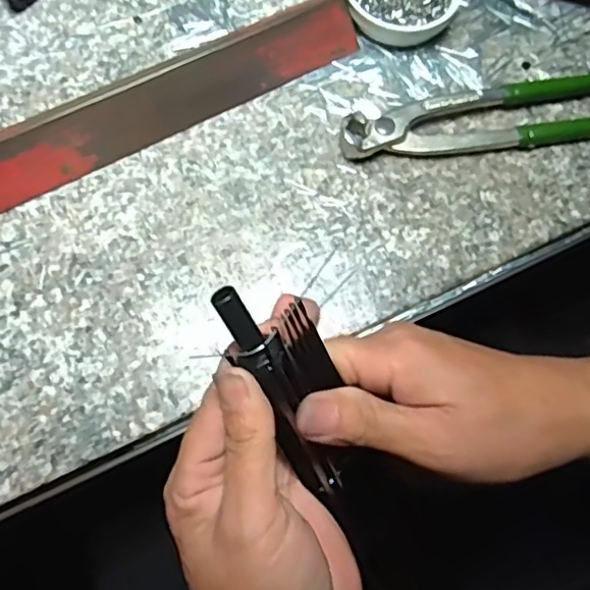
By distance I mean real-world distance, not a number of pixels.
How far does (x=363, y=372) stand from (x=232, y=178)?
152 mm

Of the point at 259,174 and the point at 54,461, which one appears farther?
the point at 259,174

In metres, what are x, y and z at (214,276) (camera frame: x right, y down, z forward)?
(-0.043, -0.011, 0.335)

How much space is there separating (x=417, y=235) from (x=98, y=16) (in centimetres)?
24.5

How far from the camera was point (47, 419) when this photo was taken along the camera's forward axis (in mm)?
313

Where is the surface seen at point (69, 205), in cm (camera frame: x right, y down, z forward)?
(-12.5, -5.1, 34.5)

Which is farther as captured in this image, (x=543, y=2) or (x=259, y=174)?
(x=543, y=2)

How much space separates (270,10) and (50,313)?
0.23 meters

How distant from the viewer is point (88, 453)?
309 mm

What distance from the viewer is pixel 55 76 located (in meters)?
0.37

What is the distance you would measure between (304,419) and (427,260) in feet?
0.44

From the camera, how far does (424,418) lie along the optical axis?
0.807ft

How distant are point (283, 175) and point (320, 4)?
0.11 meters

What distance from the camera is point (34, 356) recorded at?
12.63 inches

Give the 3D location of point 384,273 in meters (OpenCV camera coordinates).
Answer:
(0.049, -0.013, 0.339)

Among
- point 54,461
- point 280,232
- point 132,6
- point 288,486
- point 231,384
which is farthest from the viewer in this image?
point 132,6

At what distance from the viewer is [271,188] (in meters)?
0.35

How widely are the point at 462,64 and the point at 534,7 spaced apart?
74 millimetres

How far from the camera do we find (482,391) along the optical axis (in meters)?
0.24

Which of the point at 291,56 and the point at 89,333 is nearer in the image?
the point at 89,333

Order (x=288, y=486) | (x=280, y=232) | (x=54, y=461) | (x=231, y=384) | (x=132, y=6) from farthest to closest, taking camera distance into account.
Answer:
(x=132, y=6) → (x=280, y=232) → (x=54, y=461) → (x=288, y=486) → (x=231, y=384)

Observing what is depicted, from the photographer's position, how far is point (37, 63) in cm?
37.2

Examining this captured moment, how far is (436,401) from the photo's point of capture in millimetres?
245
